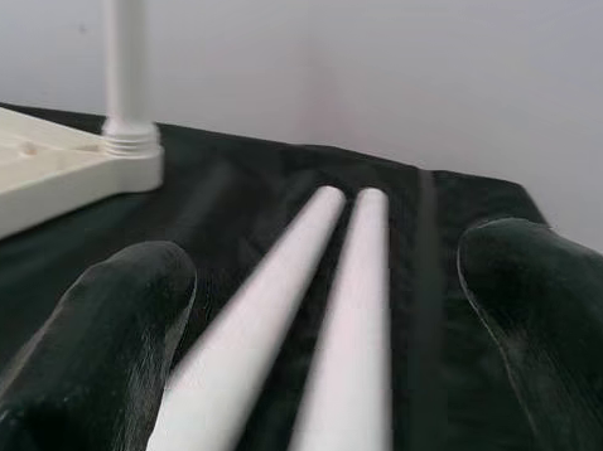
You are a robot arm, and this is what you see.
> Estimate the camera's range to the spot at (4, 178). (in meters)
0.391
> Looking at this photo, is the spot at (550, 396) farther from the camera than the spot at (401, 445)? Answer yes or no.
no
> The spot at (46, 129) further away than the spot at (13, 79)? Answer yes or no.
no
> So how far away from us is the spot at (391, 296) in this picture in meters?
0.295
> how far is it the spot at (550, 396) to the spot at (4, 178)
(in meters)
0.421
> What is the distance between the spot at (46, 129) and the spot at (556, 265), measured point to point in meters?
0.512
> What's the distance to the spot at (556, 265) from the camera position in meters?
0.076
